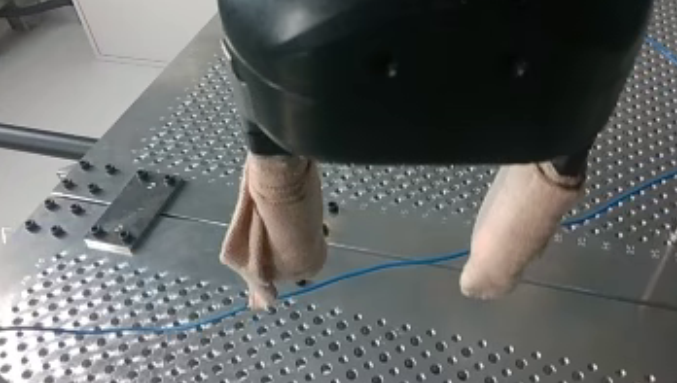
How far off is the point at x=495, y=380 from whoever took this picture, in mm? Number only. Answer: 421
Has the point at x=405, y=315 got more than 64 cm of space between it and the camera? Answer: Nope.
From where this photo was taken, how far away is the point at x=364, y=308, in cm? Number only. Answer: 47.7
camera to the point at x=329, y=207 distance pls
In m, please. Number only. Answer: 0.564
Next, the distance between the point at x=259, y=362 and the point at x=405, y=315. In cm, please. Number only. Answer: 12.0
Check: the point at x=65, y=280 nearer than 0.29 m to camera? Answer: Nope.
